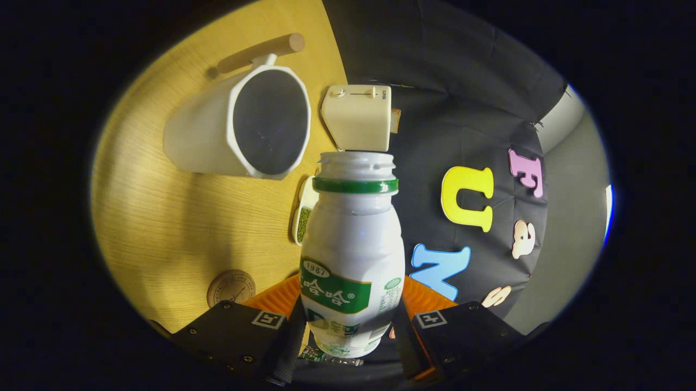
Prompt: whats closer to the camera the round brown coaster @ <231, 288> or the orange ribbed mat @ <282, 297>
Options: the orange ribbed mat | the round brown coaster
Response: the orange ribbed mat

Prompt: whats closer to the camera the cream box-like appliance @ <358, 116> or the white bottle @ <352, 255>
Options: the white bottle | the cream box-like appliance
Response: the white bottle

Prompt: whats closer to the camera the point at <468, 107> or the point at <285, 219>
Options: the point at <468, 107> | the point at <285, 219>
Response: the point at <285, 219>

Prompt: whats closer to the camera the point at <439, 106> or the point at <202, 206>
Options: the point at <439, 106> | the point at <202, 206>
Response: the point at <202, 206>

